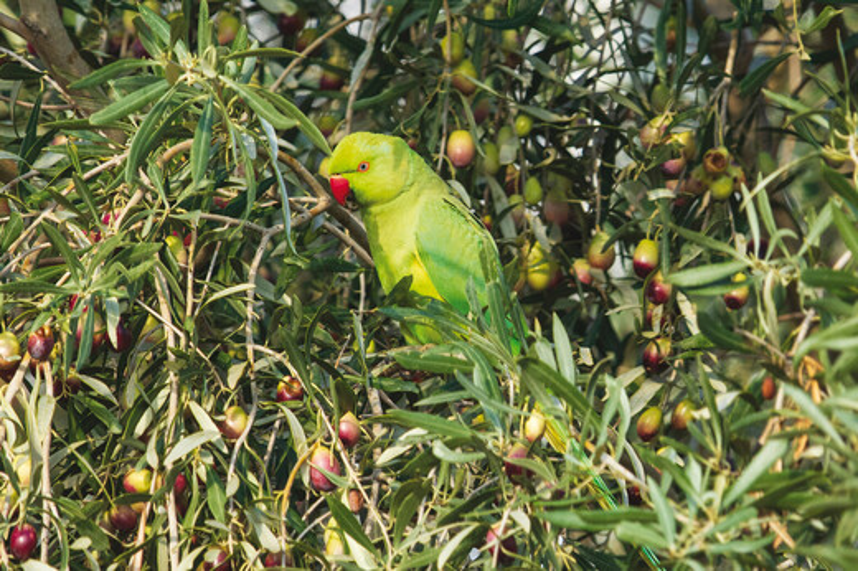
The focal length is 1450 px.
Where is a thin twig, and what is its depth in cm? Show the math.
Location: (47, 472)
Endpoints: (45, 561), (48, 362)
Span in pixels = sqrt((48 - 45)**2 + (561 - 362)**2) = 199 px
Physical span ~ 11.7 cm
Distance = focal length * physical span / span in pixels = 1450 * 11.7 / 199 = 85.3 cm
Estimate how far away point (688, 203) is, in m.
1.125
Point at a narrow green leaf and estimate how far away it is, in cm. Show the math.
Location: (596, 519)
Endpoints: (540, 519), (655, 517)
Span in pixels = sqrt((655 - 540)**2 + (519 - 517)**2) = 115 px
Physical span ~ 6.0 cm
Distance = focal length * physical span / span in pixels = 1450 * 6.0 / 115 = 75.7 cm
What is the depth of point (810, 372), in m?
0.768
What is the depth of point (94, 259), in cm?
87.0
